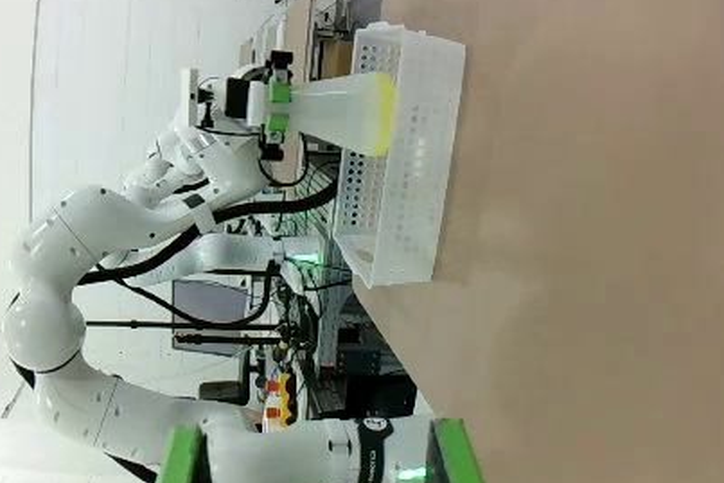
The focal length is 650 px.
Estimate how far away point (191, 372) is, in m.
4.443
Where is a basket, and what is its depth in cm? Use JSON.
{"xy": [390, 201], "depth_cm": 68.0}
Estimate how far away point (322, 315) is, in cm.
203.1
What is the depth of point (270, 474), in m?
0.890
